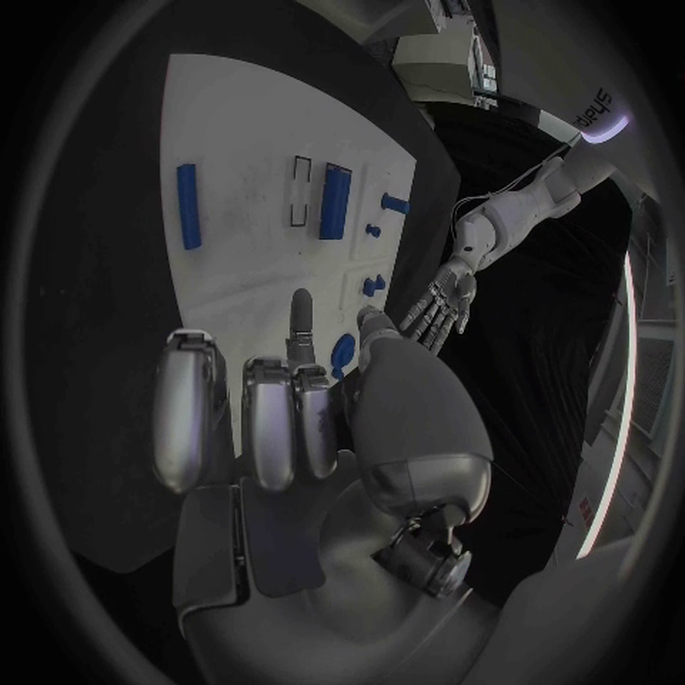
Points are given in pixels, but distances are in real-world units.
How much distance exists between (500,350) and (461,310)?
2.131ft

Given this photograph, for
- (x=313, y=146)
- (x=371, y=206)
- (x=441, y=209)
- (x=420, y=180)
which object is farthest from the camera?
(x=441, y=209)

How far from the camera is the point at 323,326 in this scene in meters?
0.30

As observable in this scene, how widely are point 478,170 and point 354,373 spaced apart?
1.49 m

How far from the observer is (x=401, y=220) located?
335 millimetres

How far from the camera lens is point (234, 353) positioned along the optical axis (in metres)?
0.18

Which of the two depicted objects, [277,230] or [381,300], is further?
[381,300]

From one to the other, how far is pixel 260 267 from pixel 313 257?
70 millimetres

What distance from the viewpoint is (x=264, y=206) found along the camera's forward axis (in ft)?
0.51

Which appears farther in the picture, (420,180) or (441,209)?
(441,209)

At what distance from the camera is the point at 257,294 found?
17.9 centimetres

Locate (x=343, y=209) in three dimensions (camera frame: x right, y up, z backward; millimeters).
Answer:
(6, 114, -187)

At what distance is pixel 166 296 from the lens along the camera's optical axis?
0.396 ft

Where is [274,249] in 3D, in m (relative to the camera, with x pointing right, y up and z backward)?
(-0.065, 0.077, -0.184)

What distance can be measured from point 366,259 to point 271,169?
193 mm

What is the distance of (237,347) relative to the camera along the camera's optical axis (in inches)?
7.24

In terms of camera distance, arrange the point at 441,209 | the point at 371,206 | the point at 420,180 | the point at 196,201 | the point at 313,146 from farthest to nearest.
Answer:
the point at 441,209
the point at 420,180
the point at 371,206
the point at 313,146
the point at 196,201

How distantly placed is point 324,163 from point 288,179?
40 mm

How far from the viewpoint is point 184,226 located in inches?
4.07

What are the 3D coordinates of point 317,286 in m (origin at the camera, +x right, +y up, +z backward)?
(-0.027, 0.060, -0.252)

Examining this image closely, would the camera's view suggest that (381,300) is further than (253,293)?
Yes

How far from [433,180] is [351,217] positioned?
1.023 ft

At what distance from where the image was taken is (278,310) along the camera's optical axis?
20.6 centimetres
